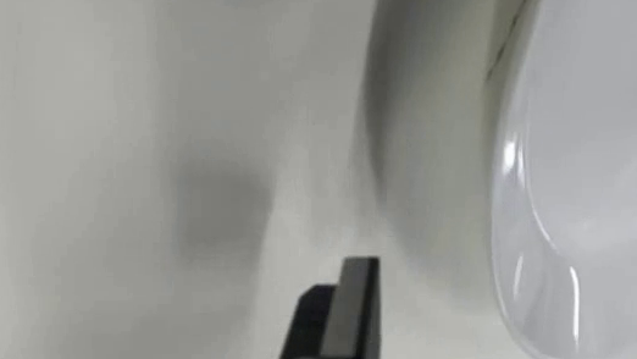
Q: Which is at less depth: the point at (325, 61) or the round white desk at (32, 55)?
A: round white desk at (32, 55)
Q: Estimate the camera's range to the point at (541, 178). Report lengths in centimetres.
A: 22.1
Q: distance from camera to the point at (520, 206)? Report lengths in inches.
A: 8.6
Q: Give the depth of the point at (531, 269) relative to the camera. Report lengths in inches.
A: 9.2
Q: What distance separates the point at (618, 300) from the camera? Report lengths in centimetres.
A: 27.0
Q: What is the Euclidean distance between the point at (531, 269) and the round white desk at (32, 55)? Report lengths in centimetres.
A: 14.8
